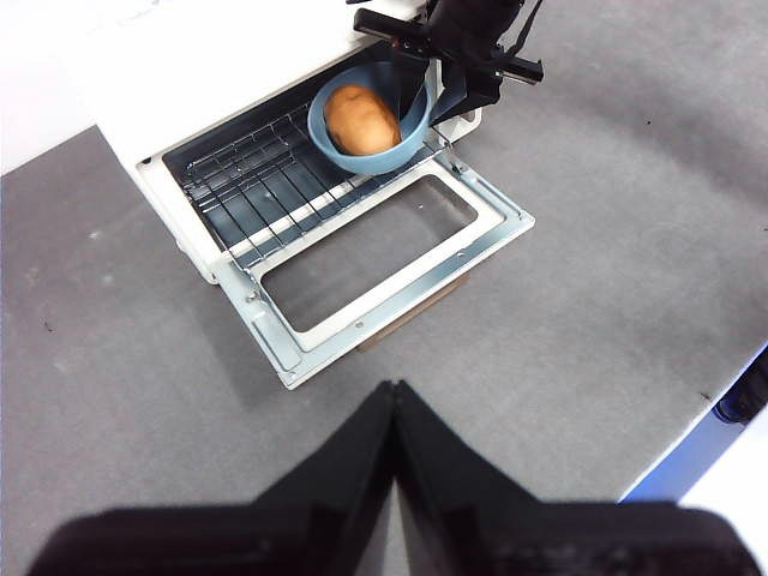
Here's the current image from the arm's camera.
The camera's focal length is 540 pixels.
object width the potato @ <361, 119> (centimeters) = 6.7
